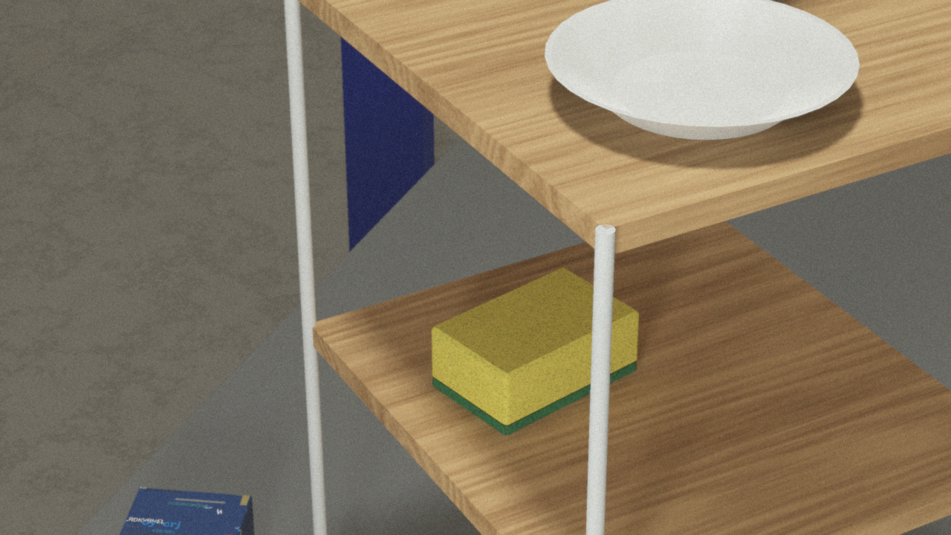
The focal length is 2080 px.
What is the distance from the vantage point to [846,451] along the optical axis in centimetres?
111.2

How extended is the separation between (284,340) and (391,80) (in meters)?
1.32

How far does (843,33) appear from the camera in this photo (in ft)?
3.40

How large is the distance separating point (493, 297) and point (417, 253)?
50.7 centimetres

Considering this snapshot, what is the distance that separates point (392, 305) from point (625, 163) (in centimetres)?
34.3

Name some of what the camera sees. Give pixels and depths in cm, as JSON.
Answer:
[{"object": "sponge", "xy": [528, 351], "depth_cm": 112.3}]

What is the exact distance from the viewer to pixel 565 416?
1.14 metres

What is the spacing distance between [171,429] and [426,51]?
7.174ft

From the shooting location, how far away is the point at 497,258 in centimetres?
174.0

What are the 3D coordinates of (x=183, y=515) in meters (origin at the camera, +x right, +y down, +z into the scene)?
(-0.187, 0.159, 1.333)

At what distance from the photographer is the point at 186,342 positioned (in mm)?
3338

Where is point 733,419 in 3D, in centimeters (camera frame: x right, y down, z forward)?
(14.1, 8.3, 113.7)

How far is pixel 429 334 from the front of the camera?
3.973 feet

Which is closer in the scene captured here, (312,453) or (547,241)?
(312,453)

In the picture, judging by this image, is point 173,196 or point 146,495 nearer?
point 146,495

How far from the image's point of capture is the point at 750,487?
1.08 meters

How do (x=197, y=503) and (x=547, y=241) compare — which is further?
(x=547, y=241)

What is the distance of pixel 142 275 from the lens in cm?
351.4
